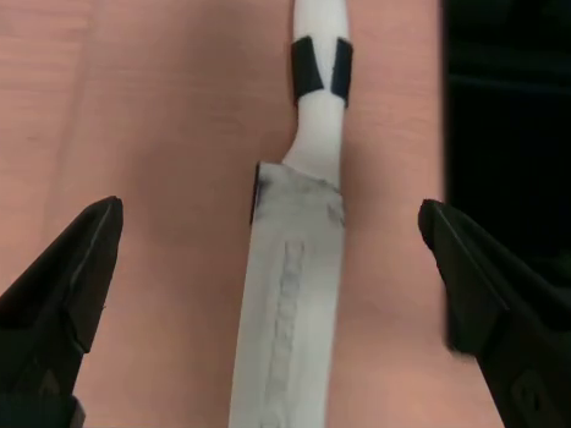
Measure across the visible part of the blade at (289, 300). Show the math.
Physical span ≈ 4.6 cm
Edges: (243, 295), (336, 306)
Span in the image = √((336 − 243)² + (306 − 295)²) = 94 px
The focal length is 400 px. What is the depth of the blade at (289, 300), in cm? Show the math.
Distance from the camera = focal length × physical span ÷ span in the image = 400 × 4.6 ÷ 94 = 19.6 cm
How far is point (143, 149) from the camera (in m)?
0.226
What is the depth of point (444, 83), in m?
0.240
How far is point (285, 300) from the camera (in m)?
0.194
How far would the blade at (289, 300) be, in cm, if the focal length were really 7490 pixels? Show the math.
Distance from the camera = focal length × physical span ÷ span in the image = 7490 × 4.6 ÷ 94 = 366.5 cm
